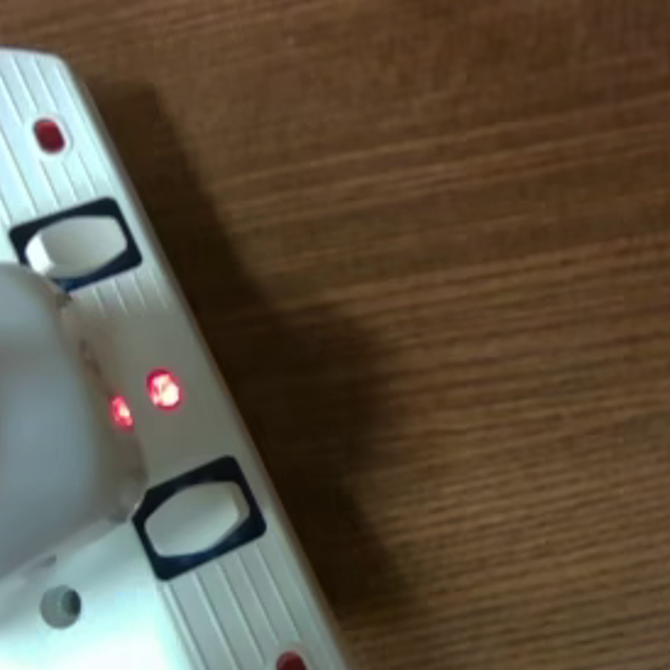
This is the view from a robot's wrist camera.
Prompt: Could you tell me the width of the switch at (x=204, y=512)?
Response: Approx. 1.1 centimetres

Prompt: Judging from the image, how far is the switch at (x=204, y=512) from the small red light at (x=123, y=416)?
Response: Approx. 2.6 centimetres

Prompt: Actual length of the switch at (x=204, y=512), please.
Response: Approx. 1.7 centimetres

